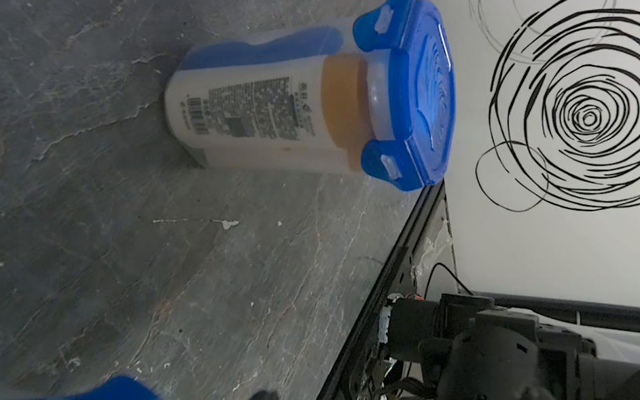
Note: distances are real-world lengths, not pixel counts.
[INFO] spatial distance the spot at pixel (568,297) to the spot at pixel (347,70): 73.1 centimeters.
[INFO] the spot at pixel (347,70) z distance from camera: 20.1 centimeters.
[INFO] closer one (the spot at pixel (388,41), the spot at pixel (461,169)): The spot at pixel (388,41).
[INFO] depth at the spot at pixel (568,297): 75.8 centimeters.
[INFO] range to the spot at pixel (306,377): 40.5 centimeters.
